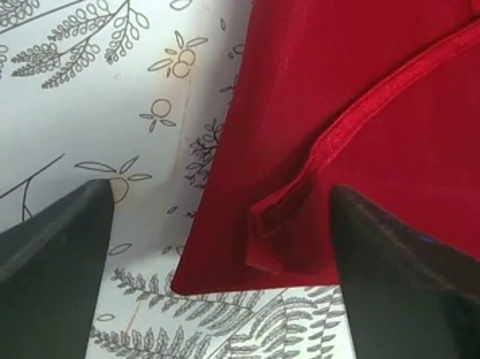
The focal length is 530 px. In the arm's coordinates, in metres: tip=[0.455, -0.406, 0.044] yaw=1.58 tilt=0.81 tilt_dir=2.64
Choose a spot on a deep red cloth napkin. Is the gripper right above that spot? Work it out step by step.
Deep red cloth napkin: at (456, 38)
Going straight down, the gripper lands at: (218, 194)
Error right in the image ~ 0.100 m
Error up in the image ~ 0.044 m
Image right, in the arm's axes = (cos(yaw), sin(yaw)) = (cos(1.58), sin(1.58)) = (-0.009, 1.000)
Image up, in the arm's axes = (-sin(yaw), cos(yaw)) = (-1.000, -0.009)
Move = error right * image right + error up * image up = 0.100 * (-0.009, 1.000) + 0.044 * (-1.000, -0.009) = (-0.045, 0.100) m
New position = tip + move = (0.455, -0.406) + (-0.045, 0.100) = (0.410, -0.306) m
Length of the move = sqrt((-0.045)**2 + 0.100**2) = 0.110 m
Lined up (within 0.02 m)? 0.110 >= 0.02, so no
